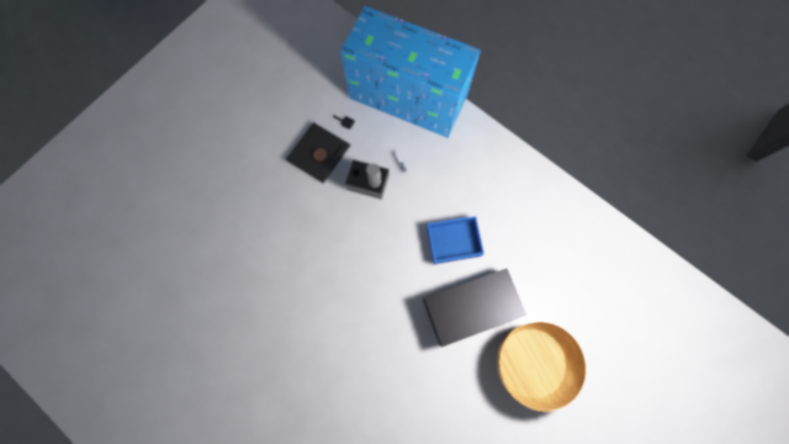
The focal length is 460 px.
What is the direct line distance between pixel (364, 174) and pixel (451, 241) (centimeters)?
21
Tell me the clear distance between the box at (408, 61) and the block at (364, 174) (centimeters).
12
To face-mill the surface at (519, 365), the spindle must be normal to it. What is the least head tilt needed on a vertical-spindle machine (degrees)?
0
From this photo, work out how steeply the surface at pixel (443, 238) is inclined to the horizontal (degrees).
0
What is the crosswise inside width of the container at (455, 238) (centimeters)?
7
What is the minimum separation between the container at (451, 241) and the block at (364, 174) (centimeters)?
10
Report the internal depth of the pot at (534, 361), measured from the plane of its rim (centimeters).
6
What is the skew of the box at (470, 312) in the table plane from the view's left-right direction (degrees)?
20
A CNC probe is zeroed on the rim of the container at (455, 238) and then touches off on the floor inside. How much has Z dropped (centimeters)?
3
